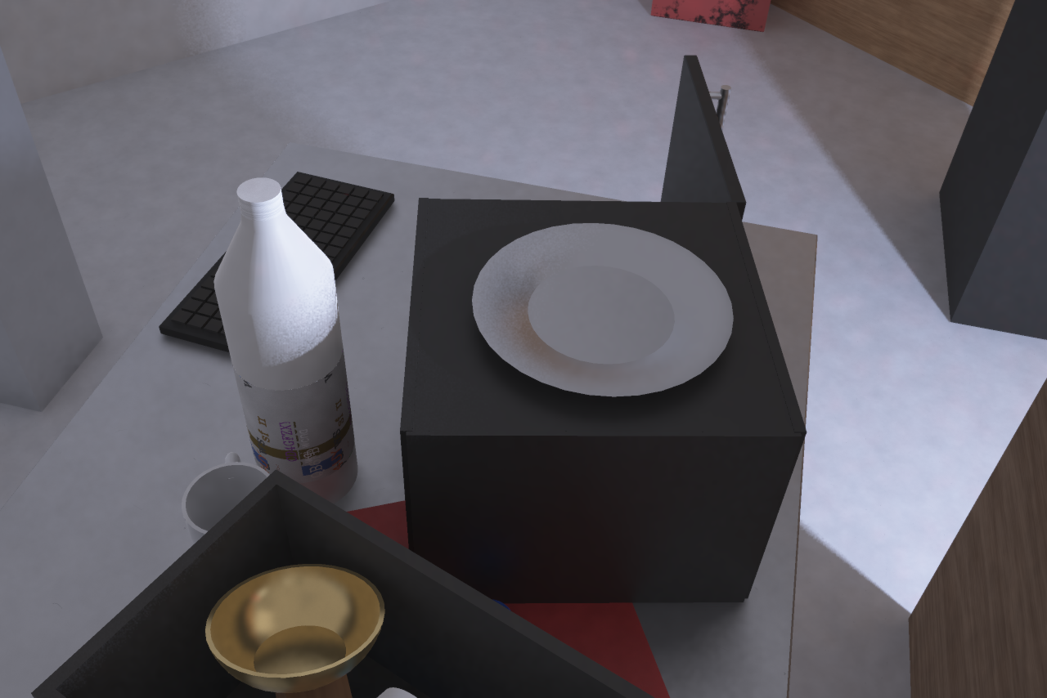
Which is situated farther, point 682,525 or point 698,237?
point 698,237

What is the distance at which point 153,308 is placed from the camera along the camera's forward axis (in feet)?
7.069

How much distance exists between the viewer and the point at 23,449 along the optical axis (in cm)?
186.3

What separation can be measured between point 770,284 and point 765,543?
0.427m

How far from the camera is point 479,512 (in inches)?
28.77

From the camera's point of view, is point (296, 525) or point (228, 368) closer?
point (296, 525)

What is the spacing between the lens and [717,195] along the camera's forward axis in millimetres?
923

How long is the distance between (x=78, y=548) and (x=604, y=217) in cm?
52.8

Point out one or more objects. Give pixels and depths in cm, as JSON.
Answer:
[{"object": "bottle", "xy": [287, 346], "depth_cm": 74.1}, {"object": "plate", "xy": [602, 310], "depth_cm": 76.1}]

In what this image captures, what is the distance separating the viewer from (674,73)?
2985 mm

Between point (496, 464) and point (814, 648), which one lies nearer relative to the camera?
point (496, 464)

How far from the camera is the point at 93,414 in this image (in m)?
0.950

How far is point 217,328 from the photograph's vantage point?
40.04 inches

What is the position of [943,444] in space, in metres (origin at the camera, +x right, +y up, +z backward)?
(0.824, -0.187, -1.956)

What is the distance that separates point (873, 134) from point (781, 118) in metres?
0.253

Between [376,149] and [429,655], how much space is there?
2085mm

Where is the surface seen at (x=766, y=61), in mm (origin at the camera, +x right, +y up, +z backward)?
(744, 882, -3058)

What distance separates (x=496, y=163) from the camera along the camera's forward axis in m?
2.606
